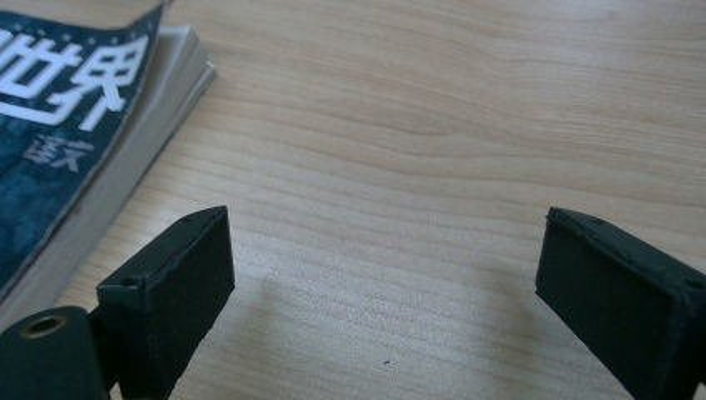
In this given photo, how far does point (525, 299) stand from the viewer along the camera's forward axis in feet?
0.36

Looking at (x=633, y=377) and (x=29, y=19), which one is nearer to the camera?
(x=633, y=377)

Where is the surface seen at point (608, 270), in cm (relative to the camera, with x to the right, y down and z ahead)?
(4.8, 1.3, 6.8)

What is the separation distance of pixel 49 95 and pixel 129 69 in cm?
3.6

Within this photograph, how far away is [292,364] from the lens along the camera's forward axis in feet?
0.33

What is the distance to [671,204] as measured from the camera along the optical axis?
4.84 inches

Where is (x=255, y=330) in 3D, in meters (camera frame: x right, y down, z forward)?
(-0.028, 0.039, 0.106)

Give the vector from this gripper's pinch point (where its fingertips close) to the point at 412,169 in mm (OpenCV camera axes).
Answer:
(13, -18, 19)

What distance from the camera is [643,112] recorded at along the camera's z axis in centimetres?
14.2

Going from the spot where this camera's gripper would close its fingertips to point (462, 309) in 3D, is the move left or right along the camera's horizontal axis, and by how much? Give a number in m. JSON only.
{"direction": "right", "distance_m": 0.024}

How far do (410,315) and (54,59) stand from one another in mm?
174

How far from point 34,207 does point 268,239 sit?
72 millimetres

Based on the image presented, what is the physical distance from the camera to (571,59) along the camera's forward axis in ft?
0.51

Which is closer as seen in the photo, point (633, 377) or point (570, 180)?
point (633, 377)

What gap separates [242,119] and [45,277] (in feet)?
0.27

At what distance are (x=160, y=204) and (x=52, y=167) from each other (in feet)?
0.11

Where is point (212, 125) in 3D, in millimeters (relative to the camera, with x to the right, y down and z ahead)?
(-56, -29, 143)

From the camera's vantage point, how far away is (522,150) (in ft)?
0.44

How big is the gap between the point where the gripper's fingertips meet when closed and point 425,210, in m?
0.02

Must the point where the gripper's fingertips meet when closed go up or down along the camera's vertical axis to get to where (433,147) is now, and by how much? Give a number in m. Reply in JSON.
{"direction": "up", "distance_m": 0.026}

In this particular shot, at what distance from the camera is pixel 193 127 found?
14.3 centimetres

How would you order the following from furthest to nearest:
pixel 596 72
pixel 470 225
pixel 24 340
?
pixel 596 72 → pixel 470 225 → pixel 24 340

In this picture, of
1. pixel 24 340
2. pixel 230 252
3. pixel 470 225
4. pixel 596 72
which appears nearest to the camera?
pixel 24 340

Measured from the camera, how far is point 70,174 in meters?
0.11

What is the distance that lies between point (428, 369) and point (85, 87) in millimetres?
156

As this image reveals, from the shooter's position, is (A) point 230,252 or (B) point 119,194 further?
(B) point 119,194

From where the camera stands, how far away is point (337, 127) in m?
0.14
